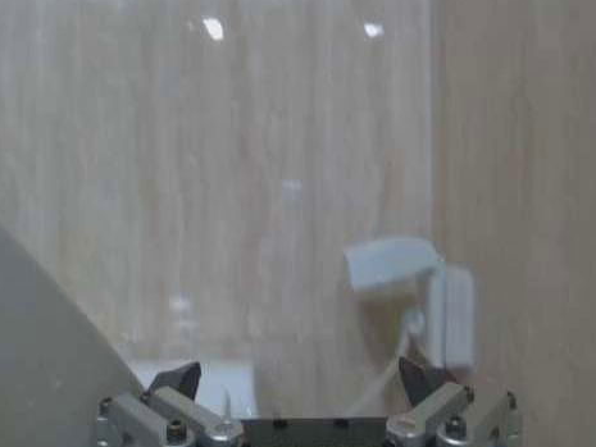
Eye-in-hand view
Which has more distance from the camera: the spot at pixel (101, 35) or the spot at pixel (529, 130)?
the spot at pixel (101, 35)
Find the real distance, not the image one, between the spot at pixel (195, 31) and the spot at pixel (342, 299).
357 mm
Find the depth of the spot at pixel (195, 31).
603 mm
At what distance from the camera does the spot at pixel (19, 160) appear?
576 mm
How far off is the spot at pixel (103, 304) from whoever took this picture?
557 mm
